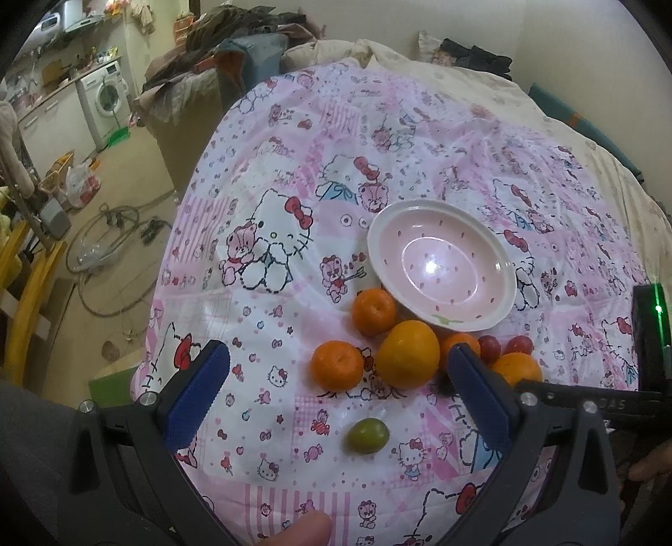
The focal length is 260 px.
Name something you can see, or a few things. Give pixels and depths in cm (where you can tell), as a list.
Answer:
- large orange (407,354): 18.9 cm
- washing machine (105,100)
- pink speckled plate (502,308): 24.7 cm
- small green fruit (367,436): 16.5 cm
- cream blanket (482,92): 85.8 cm
- tangerine (337,364): 19.2 cm

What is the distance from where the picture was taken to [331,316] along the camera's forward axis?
0.246 metres

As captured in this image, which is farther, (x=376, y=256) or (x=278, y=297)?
(x=376, y=256)

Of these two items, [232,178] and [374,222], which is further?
[232,178]

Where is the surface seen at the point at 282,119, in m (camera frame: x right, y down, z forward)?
(-0.103, -0.282, 0.421)

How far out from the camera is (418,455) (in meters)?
0.167

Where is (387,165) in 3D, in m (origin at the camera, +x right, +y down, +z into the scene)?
(0.083, -0.172, 0.398)

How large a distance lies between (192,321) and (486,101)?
1.273 meters

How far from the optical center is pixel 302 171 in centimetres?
35.1

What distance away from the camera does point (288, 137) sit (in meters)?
0.399

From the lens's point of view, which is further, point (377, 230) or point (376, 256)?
point (377, 230)

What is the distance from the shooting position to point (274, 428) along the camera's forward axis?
17.2cm

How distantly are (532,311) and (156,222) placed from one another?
1.278 metres

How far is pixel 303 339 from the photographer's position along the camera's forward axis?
228 millimetres

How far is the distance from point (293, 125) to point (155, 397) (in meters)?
0.476

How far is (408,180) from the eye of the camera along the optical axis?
381mm

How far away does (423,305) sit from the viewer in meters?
0.262

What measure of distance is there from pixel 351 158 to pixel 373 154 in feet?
0.158
